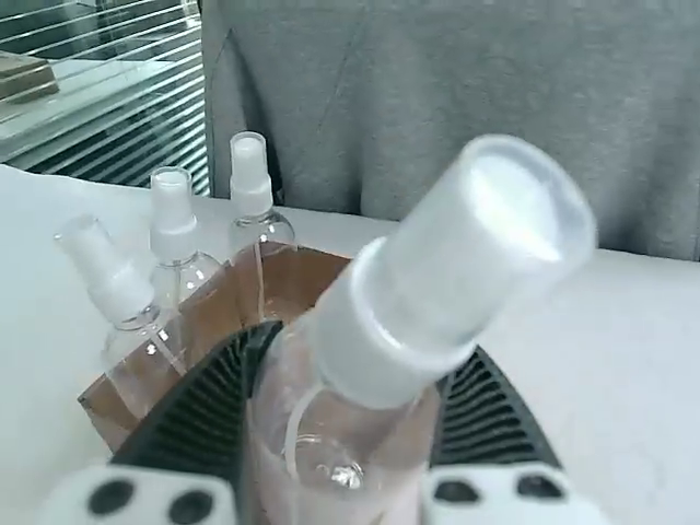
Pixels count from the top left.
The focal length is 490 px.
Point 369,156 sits 0.456 m from the camera.
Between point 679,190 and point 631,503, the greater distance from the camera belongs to point 679,190.
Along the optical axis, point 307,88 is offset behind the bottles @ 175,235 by 0.202 m.
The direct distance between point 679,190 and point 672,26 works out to 0.120 m.
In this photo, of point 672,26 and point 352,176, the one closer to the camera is point 672,26.
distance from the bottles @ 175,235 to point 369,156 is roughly 0.249 m
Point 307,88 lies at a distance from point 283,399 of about 0.387 m.
